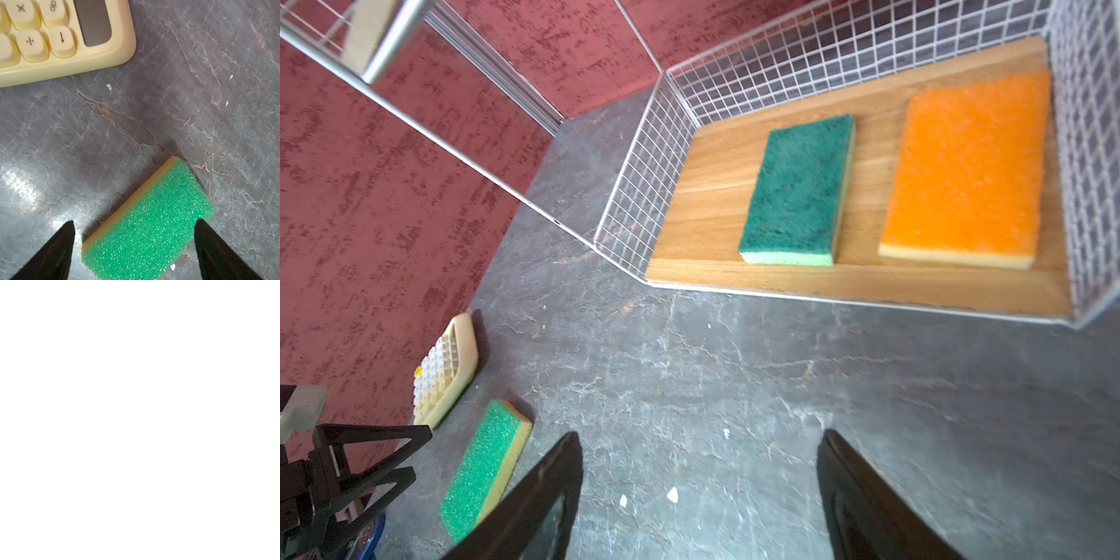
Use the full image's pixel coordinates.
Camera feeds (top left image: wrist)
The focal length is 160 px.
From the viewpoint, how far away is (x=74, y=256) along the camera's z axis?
5.49 inches

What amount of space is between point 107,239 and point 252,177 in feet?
0.63

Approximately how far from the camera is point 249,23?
0.633 feet

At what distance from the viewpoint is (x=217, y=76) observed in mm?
181

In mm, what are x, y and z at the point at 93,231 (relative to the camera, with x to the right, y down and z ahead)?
(-43, 78, 143)

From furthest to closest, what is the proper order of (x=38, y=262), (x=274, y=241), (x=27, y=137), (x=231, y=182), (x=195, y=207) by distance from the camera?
1. (x=274, y=241)
2. (x=231, y=182)
3. (x=195, y=207)
4. (x=27, y=137)
5. (x=38, y=262)

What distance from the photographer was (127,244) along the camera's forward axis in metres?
0.13

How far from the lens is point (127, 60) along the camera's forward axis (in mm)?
132

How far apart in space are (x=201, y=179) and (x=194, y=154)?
2.9cm

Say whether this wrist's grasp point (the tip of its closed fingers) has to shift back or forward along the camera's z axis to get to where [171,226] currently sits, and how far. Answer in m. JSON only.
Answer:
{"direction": "forward", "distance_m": 0.053}

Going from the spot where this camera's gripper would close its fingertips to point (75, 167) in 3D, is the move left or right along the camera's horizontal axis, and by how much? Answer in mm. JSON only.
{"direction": "left", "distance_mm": 52}

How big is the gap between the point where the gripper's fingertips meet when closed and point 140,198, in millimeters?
44

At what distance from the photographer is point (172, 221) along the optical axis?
147 millimetres

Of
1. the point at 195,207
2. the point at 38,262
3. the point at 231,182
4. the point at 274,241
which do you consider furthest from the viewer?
the point at 274,241

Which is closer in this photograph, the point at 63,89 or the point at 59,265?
the point at 59,265

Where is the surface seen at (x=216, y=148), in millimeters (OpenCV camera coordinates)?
(88, 9, 187)

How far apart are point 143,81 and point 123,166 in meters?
0.08

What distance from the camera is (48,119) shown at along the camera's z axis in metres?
0.13

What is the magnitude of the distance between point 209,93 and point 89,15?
137mm

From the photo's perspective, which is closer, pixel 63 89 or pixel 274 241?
pixel 63 89

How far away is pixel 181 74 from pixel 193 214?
0.13 metres

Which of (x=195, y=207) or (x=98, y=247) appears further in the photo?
(x=195, y=207)

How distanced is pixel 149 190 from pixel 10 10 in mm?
152

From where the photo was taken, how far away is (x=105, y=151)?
0.14 meters

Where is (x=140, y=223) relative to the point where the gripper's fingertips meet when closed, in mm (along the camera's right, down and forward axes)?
(4, 17, 42)

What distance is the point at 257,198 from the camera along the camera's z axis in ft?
0.70

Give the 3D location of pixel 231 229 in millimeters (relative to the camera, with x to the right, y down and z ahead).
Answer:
(113, 104, 202)
